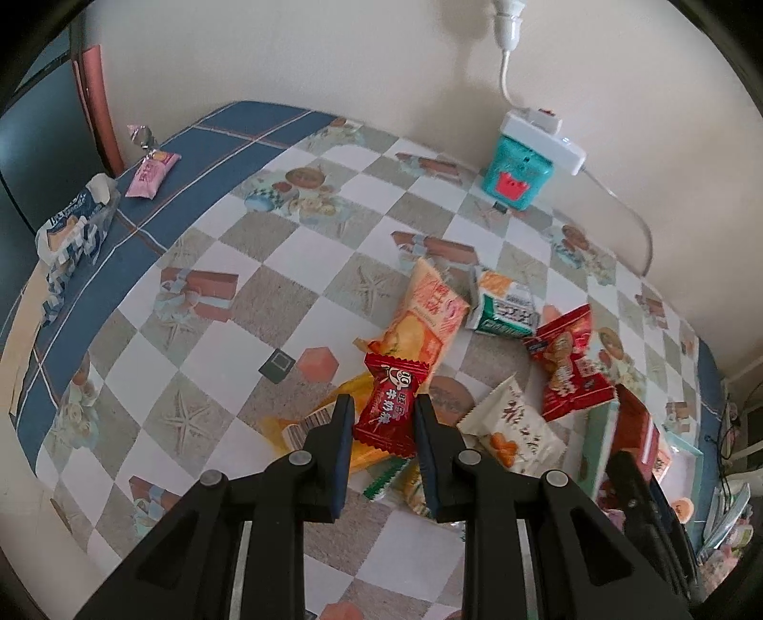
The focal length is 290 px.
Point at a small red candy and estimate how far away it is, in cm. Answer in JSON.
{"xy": [385, 425], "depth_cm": 11.2}
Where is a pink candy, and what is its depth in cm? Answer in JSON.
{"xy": [152, 170], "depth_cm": 26.5}
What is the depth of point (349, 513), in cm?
17.5
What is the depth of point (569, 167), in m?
0.273
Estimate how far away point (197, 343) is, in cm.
21.2
